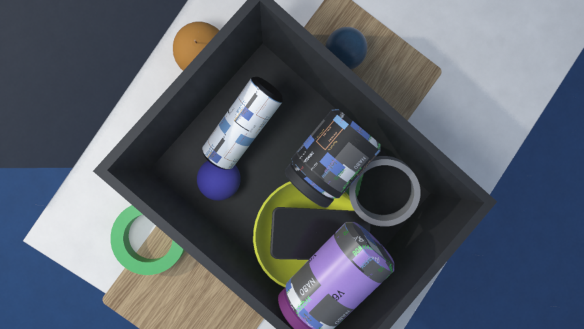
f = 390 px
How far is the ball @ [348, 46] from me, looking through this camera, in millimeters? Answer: 588 millimetres
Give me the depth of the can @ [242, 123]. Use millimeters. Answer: 528 millimetres
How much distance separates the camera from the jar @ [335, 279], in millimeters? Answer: 448 millimetres
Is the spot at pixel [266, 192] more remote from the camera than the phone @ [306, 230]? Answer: yes
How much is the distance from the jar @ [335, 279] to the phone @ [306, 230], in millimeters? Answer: 95 millimetres
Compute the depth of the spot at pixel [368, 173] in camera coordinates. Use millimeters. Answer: 655 millimetres
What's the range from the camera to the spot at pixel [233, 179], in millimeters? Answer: 588 millimetres
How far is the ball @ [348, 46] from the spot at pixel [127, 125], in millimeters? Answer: 374 millimetres
